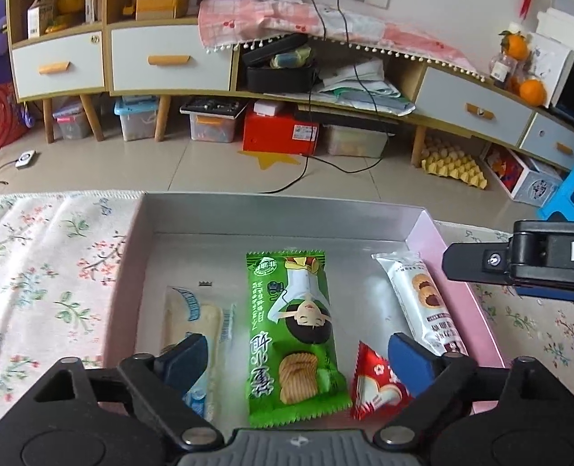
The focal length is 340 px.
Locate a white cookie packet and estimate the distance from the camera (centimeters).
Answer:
(422, 301), 23.7 centimeters

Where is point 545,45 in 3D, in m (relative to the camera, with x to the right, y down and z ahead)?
(0.937, -0.726, 0.811)

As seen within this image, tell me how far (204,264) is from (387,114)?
868 millimetres

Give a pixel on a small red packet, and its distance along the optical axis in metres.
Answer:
(373, 386), 0.176 metres

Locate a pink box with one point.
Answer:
(438,246)

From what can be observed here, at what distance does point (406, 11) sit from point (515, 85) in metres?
0.469

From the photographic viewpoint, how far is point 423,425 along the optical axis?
58mm

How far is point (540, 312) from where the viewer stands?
28.4cm

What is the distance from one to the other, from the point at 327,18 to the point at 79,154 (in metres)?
0.871

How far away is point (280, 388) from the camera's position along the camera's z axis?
0.166 meters

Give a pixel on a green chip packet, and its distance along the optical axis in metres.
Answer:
(292, 328), 0.183 metres

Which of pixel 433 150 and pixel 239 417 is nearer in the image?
pixel 239 417

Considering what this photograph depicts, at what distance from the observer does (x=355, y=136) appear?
1037 millimetres

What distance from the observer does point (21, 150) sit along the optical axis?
36.26 inches

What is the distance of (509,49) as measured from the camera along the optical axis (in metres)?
0.862

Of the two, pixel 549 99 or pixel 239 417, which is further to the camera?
pixel 549 99

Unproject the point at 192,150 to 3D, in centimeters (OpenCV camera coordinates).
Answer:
(-29.7, -26.4, 100.9)

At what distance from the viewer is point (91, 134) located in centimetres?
102.3

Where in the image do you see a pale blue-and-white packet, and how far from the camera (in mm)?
(195,314), 207 mm

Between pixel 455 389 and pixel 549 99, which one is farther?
pixel 549 99

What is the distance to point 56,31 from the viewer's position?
0.712 metres

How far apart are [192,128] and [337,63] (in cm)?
50.2
